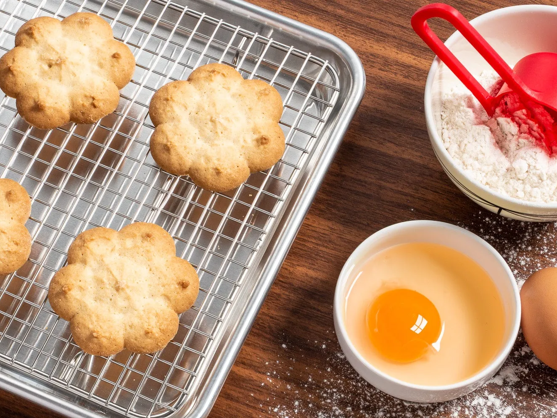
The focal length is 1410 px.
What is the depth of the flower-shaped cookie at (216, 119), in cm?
70.3
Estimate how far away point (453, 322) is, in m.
0.696
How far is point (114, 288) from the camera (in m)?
0.687
